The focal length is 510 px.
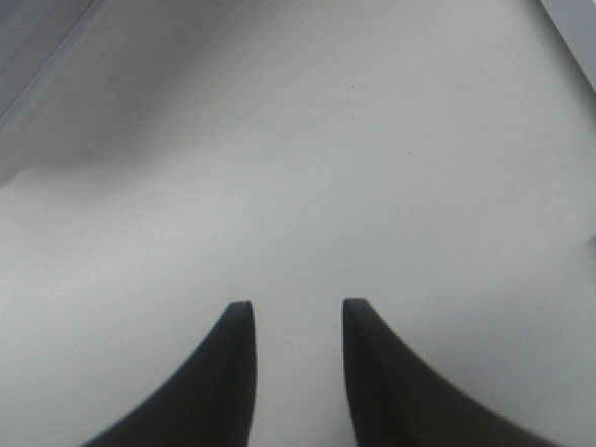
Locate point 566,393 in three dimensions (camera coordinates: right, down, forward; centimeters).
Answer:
(12.4, 7.8, 24.2)

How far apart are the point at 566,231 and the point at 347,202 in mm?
107

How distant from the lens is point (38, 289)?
241 millimetres

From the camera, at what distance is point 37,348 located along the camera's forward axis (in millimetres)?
238

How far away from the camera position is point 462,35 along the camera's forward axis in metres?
0.262

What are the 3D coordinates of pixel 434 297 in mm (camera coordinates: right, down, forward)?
(65, 35, 246)

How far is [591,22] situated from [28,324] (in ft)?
0.948

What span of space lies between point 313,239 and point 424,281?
0.057m

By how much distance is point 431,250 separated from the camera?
249 mm

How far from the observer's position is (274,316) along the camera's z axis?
243 millimetres

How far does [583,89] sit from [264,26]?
16.5cm

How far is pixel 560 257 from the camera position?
24.9 cm

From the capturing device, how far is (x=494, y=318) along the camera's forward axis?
0.245 m

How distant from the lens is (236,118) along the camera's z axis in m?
0.254

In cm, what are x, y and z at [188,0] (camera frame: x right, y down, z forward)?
(-5.7, -11.6, 26.2)

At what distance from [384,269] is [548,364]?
0.086 metres

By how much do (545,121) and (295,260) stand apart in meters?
0.143

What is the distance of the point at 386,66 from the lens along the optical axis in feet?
0.853
